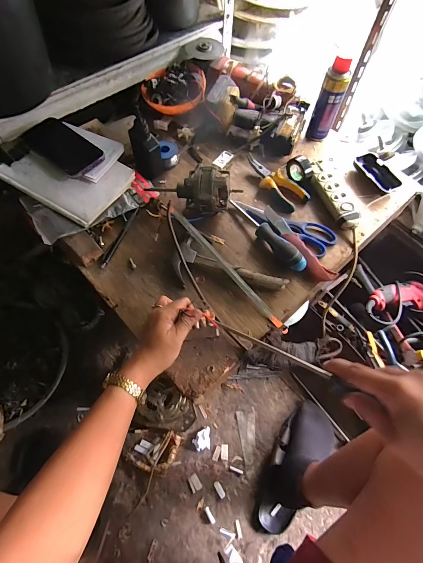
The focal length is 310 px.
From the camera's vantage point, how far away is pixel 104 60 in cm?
66.9

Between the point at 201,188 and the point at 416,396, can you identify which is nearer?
the point at 416,396

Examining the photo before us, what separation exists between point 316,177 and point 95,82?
51.7cm

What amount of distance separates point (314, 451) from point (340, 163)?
0.632m

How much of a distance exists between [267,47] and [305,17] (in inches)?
4.45

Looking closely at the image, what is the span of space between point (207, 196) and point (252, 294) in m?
0.195

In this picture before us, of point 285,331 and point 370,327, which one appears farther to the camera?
point 370,327

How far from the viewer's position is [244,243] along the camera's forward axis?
0.589 meters

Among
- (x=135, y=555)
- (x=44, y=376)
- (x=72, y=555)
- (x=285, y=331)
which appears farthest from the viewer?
(x=44, y=376)

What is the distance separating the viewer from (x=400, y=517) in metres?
0.323

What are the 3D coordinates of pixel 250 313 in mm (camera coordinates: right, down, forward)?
(67, 55, 531)

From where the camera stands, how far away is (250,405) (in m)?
0.772

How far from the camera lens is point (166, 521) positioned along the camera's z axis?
0.654 m

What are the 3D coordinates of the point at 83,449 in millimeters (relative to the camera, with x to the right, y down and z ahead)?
(-136, 179, 329)

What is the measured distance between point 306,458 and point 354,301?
39.9cm

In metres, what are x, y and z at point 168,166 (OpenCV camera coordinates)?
(-0.094, -0.253, 0.677)

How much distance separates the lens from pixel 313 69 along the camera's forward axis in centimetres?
81.9

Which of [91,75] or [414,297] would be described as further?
[414,297]

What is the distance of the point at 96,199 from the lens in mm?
573

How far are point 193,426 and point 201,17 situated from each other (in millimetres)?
1002

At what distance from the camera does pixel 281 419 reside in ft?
2.491

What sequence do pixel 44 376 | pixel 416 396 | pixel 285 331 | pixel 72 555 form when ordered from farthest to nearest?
1. pixel 44 376
2. pixel 285 331
3. pixel 72 555
4. pixel 416 396

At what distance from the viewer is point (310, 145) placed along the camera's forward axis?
2.357 feet
